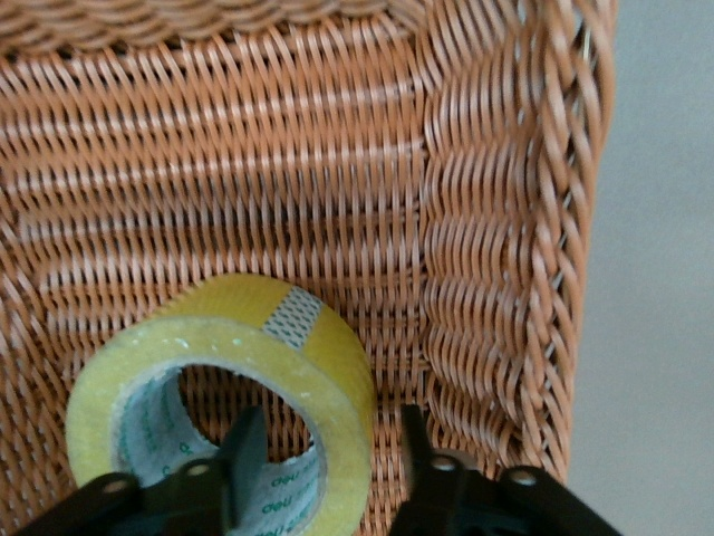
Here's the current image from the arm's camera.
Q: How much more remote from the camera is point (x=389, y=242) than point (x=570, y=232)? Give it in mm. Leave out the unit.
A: 63
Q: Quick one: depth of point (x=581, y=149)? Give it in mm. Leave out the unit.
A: 102
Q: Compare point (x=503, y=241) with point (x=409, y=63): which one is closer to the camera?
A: point (x=503, y=241)
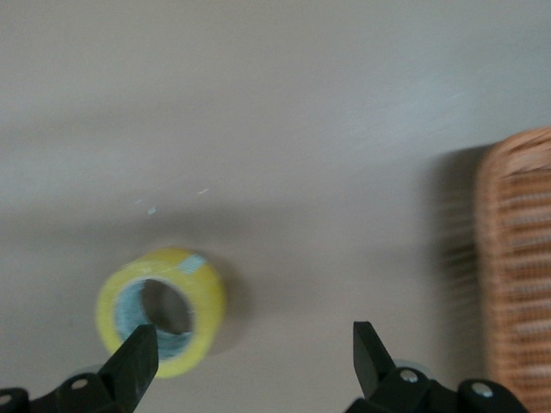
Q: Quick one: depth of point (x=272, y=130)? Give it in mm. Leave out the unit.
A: 299
